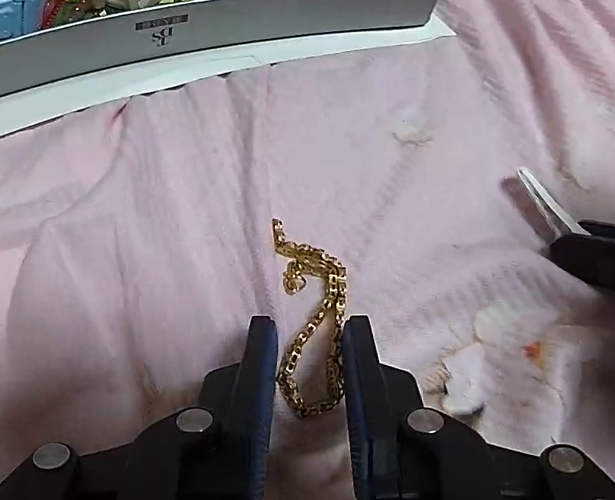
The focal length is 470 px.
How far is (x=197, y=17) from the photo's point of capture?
185mm

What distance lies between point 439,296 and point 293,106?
103 mm

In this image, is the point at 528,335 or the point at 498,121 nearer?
the point at 528,335

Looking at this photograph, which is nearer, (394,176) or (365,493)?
(365,493)

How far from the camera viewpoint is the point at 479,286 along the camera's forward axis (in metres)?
0.171

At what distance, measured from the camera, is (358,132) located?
0.199 meters

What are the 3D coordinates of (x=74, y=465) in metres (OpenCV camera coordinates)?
(-0.039, 0.038, 0.067)

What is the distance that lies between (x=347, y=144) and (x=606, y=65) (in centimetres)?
22.3

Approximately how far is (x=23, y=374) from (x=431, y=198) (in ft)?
0.543

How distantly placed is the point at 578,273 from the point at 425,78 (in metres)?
0.127

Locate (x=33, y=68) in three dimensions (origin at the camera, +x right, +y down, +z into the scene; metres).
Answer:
(-0.120, -0.077, 0.167)

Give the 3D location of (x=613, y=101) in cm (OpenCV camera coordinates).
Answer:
(19.4, -8.9, 23.8)

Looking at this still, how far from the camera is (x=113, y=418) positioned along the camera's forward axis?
0.404 ft

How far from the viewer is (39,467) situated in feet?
0.209

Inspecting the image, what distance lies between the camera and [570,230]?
18.0 cm

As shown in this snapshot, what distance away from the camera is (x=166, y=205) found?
16.2 cm

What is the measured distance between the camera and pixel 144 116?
18.2 centimetres

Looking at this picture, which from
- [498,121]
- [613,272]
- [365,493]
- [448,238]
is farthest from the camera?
[498,121]

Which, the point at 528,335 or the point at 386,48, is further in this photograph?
the point at 386,48

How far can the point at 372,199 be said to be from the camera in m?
0.182

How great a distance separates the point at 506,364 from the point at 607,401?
50 millimetres

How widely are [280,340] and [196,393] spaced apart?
3.1 cm

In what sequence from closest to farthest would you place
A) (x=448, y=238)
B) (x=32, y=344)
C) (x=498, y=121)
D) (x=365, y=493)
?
(x=365, y=493), (x=32, y=344), (x=448, y=238), (x=498, y=121)
